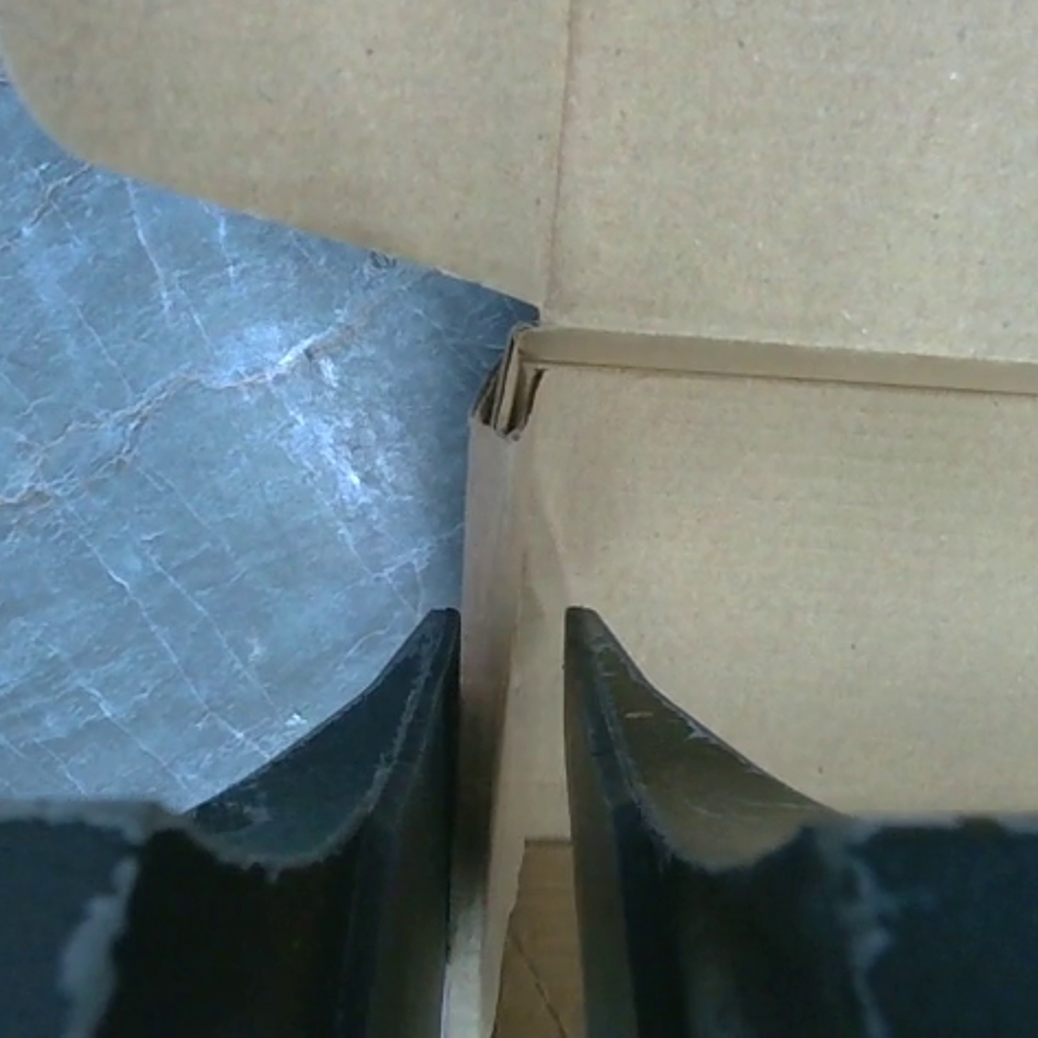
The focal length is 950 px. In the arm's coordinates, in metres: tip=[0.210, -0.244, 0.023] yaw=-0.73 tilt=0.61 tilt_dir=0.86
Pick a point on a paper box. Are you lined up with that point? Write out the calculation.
Paper box: pixel (957, 435)
Going straight down, the gripper lands at: (512, 624)
Offset right in the picture ≈ 0.071 m
Offset up in the picture ≈ 0.029 m
Picture right, in the arm's axes = (cos(yaw), sin(yaw)) = (cos(-0.73), sin(-0.73)) = (0.745, -0.667)
Picture up, in the arm's axes = (-sin(yaw), cos(yaw)) = (0.667, 0.745)
Move = offset right * picture right + offset up * picture up = 0.071 * (0.745, -0.667) + 0.029 * (0.667, 0.745) = (0.072, -0.026) m
Goal = tip + move = (0.210, -0.244) + (0.072, -0.026) = (0.282, -0.270) m
Length of the move = sqrt(0.072^2 + (-0.026)^2) = 0.077 m
Lined up (within 0.02 m)? 0.077 >= 0.02, so no
